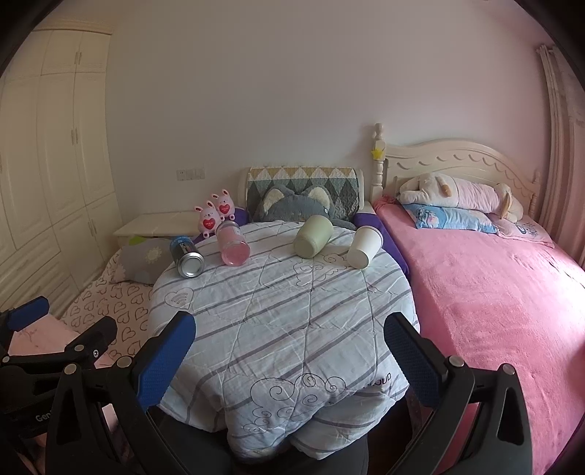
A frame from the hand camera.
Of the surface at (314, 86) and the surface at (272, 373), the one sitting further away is the surface at (314, 86).
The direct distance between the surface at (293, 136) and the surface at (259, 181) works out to 0.4 meters.
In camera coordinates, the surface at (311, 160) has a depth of 1.4 meters.
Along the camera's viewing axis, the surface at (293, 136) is 1.3 meters out.
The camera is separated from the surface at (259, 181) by 1.3 meters.
